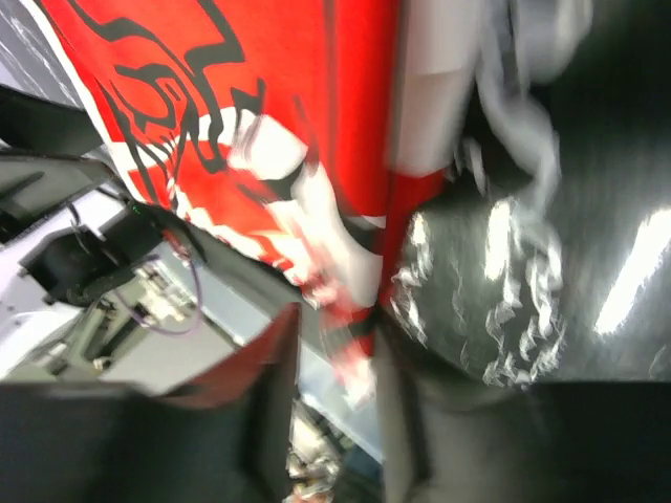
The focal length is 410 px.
**Question:** How far away does the spot at pixel [18, 34] sit from the point where this was shot? A rough figure will do.
**Answer:** 39 cm

**Question:** Quick one: the spot at pixel [625, 204] or the spot at pixel [413, 484], which is farther out from the camera?
**Answer:** The spot at pixel [625, 204]

**Question:** Using depth, how far is the spot at pixel [18, 34] from the spot at pixel [42, 71]? A rough figure will do.
**Answer:** 4 cm

**Question:** Find the distance between the spot at pixel [599, 187] and the camera. A rough figure will do.
**Answer:** 11 cm

**Question:** Is the spot at pixel [278, 463] nearer the camera than the spot at pixel [42, 71] is? (Y/N)
**Answer:** Y

**Question:** Can you tell how far the spot at pixel [401, 430] is from the camera? A rough figure will do.
**Answer:** 7 cm

